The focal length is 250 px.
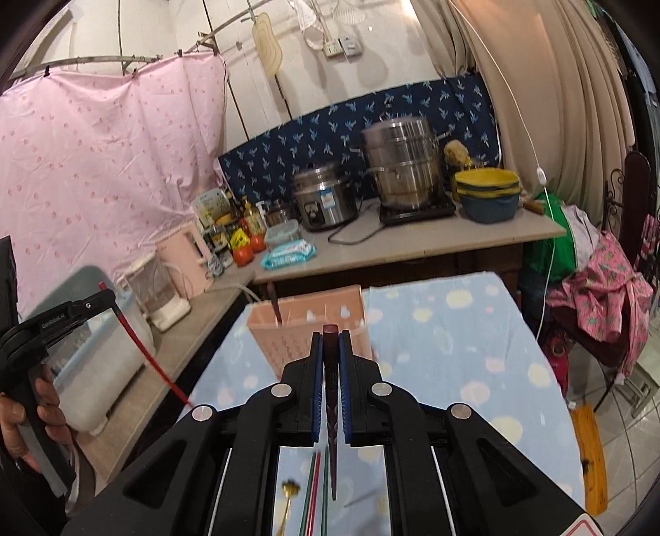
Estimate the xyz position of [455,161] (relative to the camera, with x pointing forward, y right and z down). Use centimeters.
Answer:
(82.2, 46.9, -43.9)

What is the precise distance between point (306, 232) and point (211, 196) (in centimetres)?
59.8

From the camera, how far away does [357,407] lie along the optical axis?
70 millimetres

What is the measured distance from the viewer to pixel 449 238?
69.8cm

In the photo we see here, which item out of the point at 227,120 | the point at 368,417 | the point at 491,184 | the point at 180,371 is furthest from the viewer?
the point at 227,120

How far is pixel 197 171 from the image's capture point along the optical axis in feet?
3.608

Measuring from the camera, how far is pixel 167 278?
0.729 meters

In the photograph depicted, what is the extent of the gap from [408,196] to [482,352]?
613 mm

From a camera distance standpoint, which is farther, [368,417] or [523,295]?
[523,295]

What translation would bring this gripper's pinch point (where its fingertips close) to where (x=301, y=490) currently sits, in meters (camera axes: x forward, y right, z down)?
(0.128, -0.043, 0.256)

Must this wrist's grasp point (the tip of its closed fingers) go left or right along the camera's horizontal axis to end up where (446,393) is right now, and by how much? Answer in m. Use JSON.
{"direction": "right", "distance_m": 0.172}

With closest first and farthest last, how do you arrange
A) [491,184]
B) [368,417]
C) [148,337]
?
[368,417] < [148,337] < [491,184]

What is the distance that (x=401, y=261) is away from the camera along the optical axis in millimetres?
811

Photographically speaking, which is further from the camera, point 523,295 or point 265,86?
point 265,86

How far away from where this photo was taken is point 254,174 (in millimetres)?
1274

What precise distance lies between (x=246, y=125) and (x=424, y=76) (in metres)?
1.000

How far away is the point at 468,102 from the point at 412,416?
122.9 cm

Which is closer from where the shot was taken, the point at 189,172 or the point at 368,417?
the point at 368,417

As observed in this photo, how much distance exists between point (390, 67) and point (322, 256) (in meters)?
1.016

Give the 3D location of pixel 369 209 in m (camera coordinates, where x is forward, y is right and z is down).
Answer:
(1.141, 0.174, -0.310)

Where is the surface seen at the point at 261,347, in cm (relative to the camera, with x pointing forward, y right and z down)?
(40.6, -11.8, 11.8)

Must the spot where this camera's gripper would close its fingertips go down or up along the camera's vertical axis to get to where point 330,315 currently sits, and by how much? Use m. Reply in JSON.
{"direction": "down", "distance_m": 0.028}

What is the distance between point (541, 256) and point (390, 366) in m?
0.761

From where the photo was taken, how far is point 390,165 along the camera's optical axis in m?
0.781

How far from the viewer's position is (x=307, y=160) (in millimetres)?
1175

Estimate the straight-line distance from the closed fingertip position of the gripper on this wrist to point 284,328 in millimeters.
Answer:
254

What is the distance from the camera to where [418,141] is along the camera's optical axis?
72.1 centimetres
